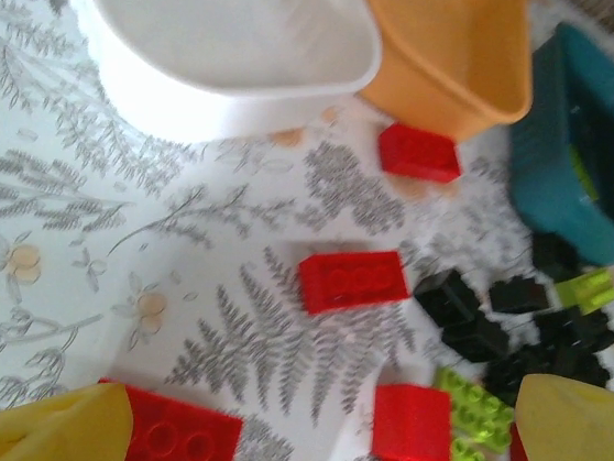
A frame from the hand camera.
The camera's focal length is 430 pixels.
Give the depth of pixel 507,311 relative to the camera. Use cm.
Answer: It's about 32.4cm away.
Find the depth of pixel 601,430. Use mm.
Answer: 65mm from the camera.
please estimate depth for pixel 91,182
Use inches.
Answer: It's about 8.5in away.
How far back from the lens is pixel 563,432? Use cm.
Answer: Looks like 7.4cm.
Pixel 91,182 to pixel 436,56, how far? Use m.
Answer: About 0.328m.
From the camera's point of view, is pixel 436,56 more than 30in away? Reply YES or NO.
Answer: NO
